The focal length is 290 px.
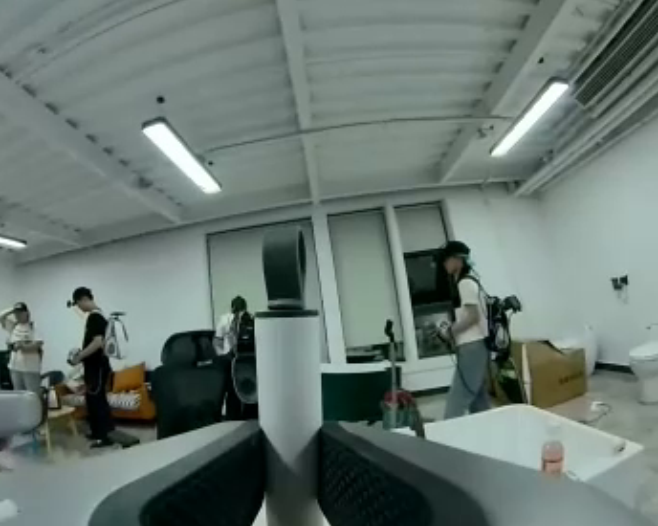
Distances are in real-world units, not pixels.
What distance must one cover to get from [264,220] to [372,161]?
5.173 ft

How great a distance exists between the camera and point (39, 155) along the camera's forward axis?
177.3 cm

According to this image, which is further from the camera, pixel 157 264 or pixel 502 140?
pixel 157 264

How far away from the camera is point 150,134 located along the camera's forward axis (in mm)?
1662

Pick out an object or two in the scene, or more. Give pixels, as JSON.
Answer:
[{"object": "white bathtub", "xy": [532, 442]}]

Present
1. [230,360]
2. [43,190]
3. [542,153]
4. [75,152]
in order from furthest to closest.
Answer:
[542,153] → [43,190] → [75,152] → [230,360]

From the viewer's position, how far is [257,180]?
3.25m

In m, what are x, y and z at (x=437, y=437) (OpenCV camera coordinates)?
(0.497, 0.765, 1.147)

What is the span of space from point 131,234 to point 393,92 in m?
3.67

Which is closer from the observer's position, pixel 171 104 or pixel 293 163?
pixel 171 104

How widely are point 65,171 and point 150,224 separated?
4.753 ft

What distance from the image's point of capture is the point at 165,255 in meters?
3.67

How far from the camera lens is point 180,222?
3.46 meters

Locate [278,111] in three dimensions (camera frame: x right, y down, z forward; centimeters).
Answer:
(-39.6, -125.2, 221.5)

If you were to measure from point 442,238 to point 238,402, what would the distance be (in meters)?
3.16

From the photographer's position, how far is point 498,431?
112.9cm

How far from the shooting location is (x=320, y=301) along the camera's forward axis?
3.69 m

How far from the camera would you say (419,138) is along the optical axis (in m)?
2.90
